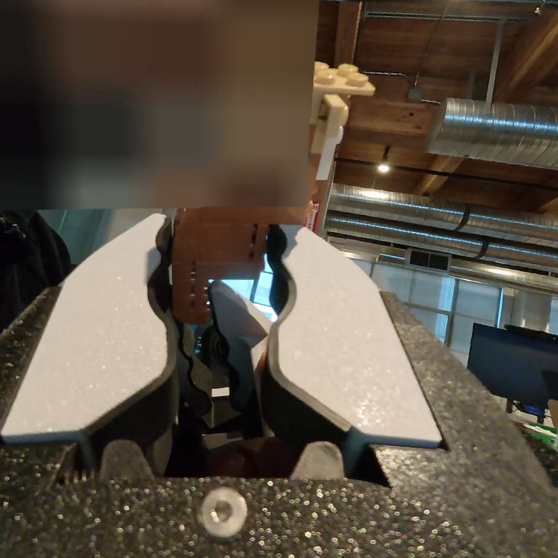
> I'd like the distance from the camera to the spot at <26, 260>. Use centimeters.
26.2 cm
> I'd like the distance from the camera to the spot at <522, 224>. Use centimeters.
495.2 cm
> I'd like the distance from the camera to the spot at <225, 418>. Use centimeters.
20.6 cm
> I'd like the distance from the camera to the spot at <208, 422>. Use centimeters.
20.0 cm
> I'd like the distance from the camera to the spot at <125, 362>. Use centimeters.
7.2 cm
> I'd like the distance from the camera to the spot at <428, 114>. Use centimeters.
339.5 cm
